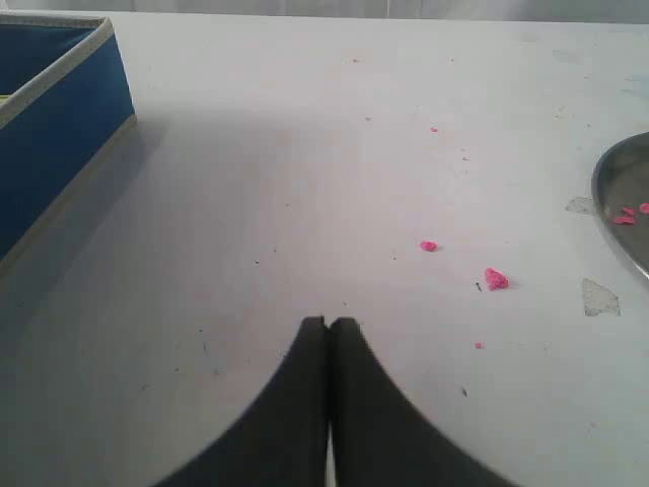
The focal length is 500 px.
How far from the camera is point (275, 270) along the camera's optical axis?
12.67 inches

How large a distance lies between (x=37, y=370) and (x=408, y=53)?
48.9 centimetres

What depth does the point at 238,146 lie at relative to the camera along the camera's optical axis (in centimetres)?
42.9

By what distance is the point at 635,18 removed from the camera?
67.7 cm

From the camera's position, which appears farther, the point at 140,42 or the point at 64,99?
the point at 140,42

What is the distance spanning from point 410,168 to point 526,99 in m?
0.18

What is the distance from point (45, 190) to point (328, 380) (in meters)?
0.33

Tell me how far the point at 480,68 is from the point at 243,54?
0.27 meters

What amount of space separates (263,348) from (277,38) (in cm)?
44.8

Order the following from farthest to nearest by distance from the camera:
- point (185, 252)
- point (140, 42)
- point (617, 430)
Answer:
point (140, 42)
point (185, 252)
point (617, 430)

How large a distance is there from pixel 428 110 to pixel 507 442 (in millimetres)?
325

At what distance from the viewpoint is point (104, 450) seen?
237 mm

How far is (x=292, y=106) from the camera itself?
1.594 ft

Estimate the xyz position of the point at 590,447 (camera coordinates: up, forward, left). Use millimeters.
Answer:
(-109, 241, -128)

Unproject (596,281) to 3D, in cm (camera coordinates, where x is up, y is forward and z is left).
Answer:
(-3.9, 32.2, -17.4)

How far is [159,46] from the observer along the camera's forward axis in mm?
588

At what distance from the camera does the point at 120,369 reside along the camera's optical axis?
10.53 inches

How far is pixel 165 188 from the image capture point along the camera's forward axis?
383mm

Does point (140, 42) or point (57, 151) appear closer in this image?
point (57, 151)

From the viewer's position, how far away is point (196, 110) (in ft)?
1.56

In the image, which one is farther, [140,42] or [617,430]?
[140,42]

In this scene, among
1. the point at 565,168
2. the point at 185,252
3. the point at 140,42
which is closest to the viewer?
the point at 185,252

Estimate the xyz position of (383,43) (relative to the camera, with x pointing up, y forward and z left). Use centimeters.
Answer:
(21.5, 60.7, -7.3)
